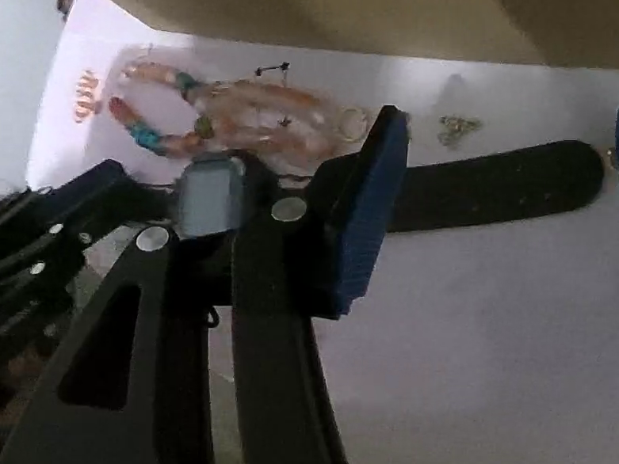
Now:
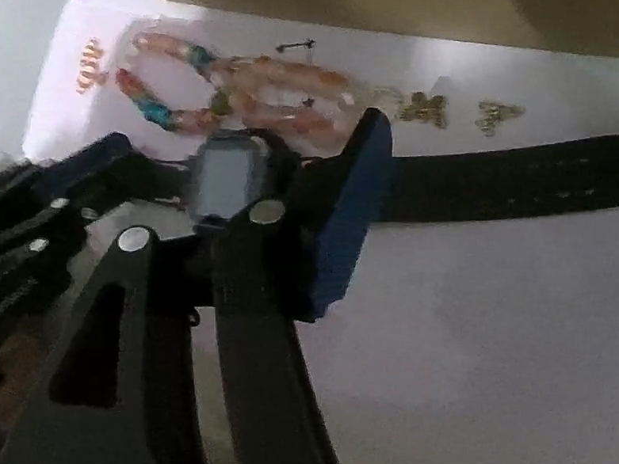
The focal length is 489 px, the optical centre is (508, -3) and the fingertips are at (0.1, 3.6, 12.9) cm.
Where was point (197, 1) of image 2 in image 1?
[183, 28]
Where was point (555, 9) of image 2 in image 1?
[517, 19]
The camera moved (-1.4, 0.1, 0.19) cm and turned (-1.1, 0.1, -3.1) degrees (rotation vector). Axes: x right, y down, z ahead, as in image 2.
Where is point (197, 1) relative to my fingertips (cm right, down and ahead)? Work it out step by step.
In image 1: (183, 28)
Lens distortion: too large to triangulate
Depth by eye ≈ 21.0 cm
Right of the camera ≈ -15.7 cm
Down from the camera ≈ 0.2 cm
From the fingertips = (right, down, depth) - fingertips = (-15.7, 0.2, 21.0) - (0.1, 3.6, 12.9) = (-15.8, -3.4, 8.1) cm
Would the fingertips close on that exact spot? no
